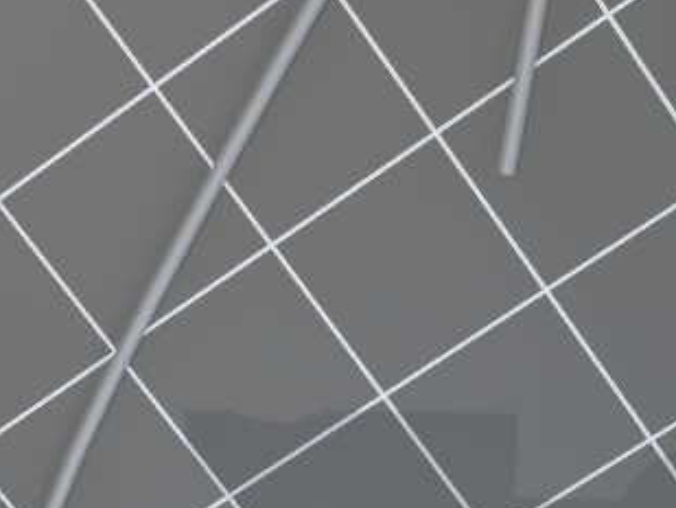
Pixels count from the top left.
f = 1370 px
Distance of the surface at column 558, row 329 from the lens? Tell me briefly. Roughly 25.4 centimetres from the viewpoint.
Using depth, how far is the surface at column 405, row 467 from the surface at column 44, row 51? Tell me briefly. About 10.2 centimetres apart.
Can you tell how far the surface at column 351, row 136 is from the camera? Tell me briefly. Close to 24.3 centimetres.
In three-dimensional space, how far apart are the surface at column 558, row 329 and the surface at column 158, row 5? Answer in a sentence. I'd say 9.3 centimetres.
